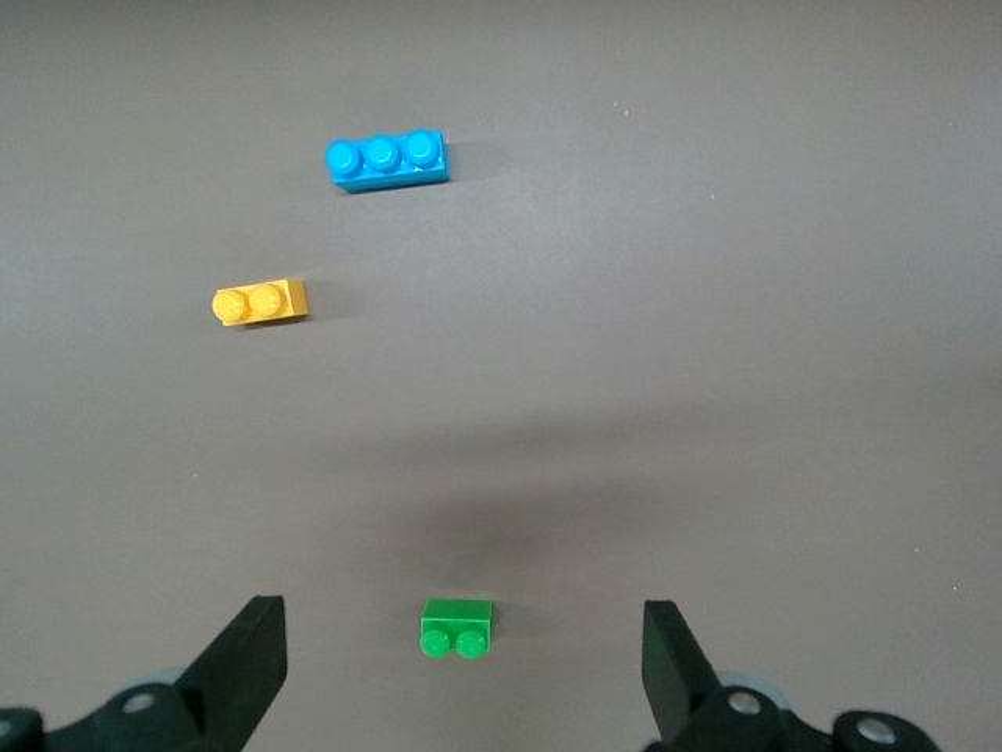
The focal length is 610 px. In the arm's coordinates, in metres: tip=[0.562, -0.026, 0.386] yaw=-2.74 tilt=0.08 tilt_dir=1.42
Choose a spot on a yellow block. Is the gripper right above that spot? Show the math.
Yellow block: pixel (279, 298)
Where the gripper would land: (512, 384)
Error right in the image ≈ -0.190 m
Error up in the image ≈ 0.082 m
Image right, in the arm's axes = (cos(yaw), sin(yaw)) = (cos(-2.74), sin(-2.74)) = (-0.920, -0.391)
Image up, in the arm's axes = (-sin(yaw), cos(yaw)) = (0.391, -0.920)
Move = error right × image right + error up × image up = -0.190 × (-0.920, -0.391) + 0.082 × (0.391, -0.920) = (0.207, -0.001) m
Target = tip + move = (0.562, -0.026) + (0.207, -0.001) = (0.769, -0.027) m
Length of the move = √(0.207² + (-0.001)²) = 0.207 m
Lined up (within 0.02 m)? 0.207 ≥ 0.02, so no
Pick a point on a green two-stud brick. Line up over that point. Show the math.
Green two-stud brick: pixel (454, 625)
Where the gripper would land: (512, 384)
Error right in the image ≈ -0.054 m
Error up in the image ≈ -0.211 m
Image right, in the arm's axes = (cos(yaw), sin(yaw)) = (cos(-2.74), sin(-2.74)) = (-0.920, -0.391)
Image up, in the arm's axes = (-sin(yaw), cos(yaw)) = (0.391, -0.920)
Move = error right × image right + error up × image up = -0.054 × (-0.920, -0.391) + (-0.211) × (0.391, -0.920) = (-0.033, 0.215) m
Target = tip + move = (0.562, -0.026) + (-0.033, 0.215) = (0.529, 0.189) m
Length of the move = √((-0.033)² + 0.215²) = 0.218 m
Lined up to begin with (within 0.02 m)? 0.218 ≥ 0.02, so no
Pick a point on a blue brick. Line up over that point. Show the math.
Blue brick: pixel (378, 163)
Where the gripper would land: (512, 384)
Error right in the image ≈ -0.102 m
Error up in the image ≈ 0.185 m
Image right, in the arm's axes = (cos(yaw), sin(yaw)) = (cos(-2.74), sin(-2.74)) = (-0.920, -0.391)
Image up, in the arm's axes = (-sin(yaw), cos(yaw)) = (0.391, -0.920)
Move = error right × image right + error up × image up = -0.102 × (-0.920, -0.391) + 0.185 × (0.391, -0.920) = (0.166, -0.130) m
Target = tip + move = (0.562, -0.026) + (0.166, -0.130) = (0.728, -0.156) m
Length of the move = √(0.166² + (-0.130)²) = 0.211 m
Lined up to begin with (within 0.02 m)? 0.211 ≥ 0.02, so no
